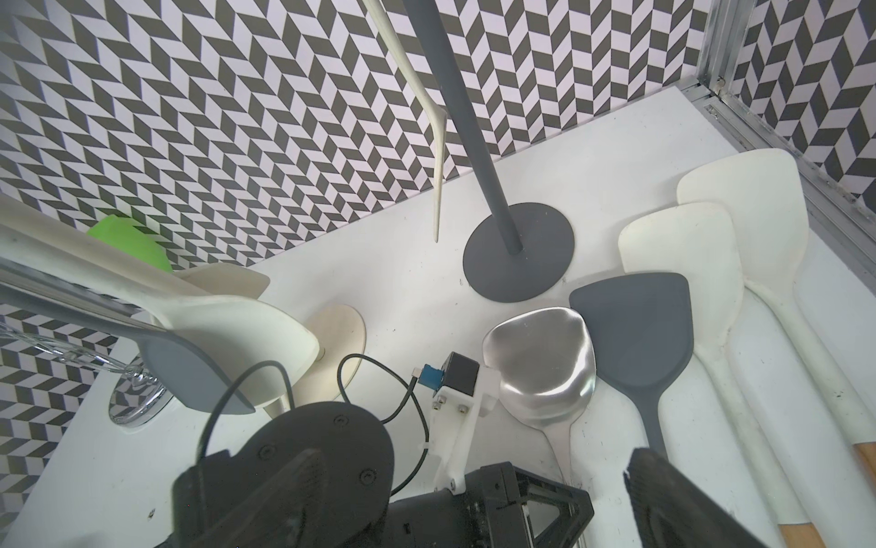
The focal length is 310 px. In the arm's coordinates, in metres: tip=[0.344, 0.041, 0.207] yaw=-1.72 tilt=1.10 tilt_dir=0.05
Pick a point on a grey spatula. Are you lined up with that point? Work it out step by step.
Grey spatula: pixel (639, 333)
Where the gripper would land if it went straight down: (533, 484)
Gap right in the image ≈ 0.100 m
Gap up in the image ≈ 0.102 m
Image right, in the arm's axes = (cos(yaw), sin(yaw)) = (cos(-1.72), sin(-1.72)) = (-0.149, -0.989)
Image up, in the arm's axes = (-sin(yaw), cos(yaw)) = (0.989, -0.149)
Move = gap right × image right + gap up × image up = 0.100 × (-0.149, -0.989) + 0.102 × (0.989, -0.149) = (0.086, -0.114) m
New position = tip + move = (0.344, 0.041) + (0.086, -0.114) = (0.430, -0.073) m
Distance to move = √(0.086² + (-0.114)²) = 0.143 m
Lined up (within 0.02 m)? 0.143 ≥ 0.02, so no
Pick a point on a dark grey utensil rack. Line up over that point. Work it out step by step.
Dark grey utensil rack: pixel (464, 118)
Where the gripper would land if it went straight down: (533, 484)
Gap right in the image ≈ 0.001 m
Gap up in the image ≈ 0.216 m
Image right, in the arm's axes = (cos(yaw), sin(yaw)) = (cos(-1.72), sin(-1.72)) = (-0.149, -0.989)
Image up, in the arm's axes = (-sin(yaw), cos(yaw)) = (0.989, -0.149)
Move = gap right × image right + gap up × image up = 0.001 × (-0.149, -0.989) + 0.216 × (0.989, -0.149) = (0.213, -0.033) m
New position = tip + move = (0.344, 0.041) + (0.213, -0.033) = (0.557, 0.008) m
Distance to move = √(0.213² + (-0.033)²) = 0.216 m
Lined up already (within 0.02 m)? 0.216 ≥ 0.02, so no
